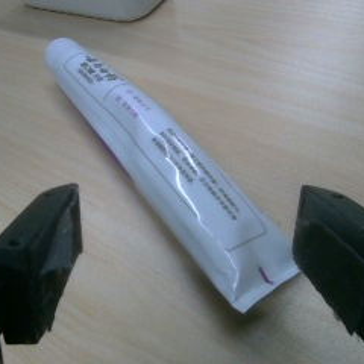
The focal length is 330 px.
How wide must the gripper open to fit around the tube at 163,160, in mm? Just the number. 31
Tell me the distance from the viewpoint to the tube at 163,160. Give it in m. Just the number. 0.14
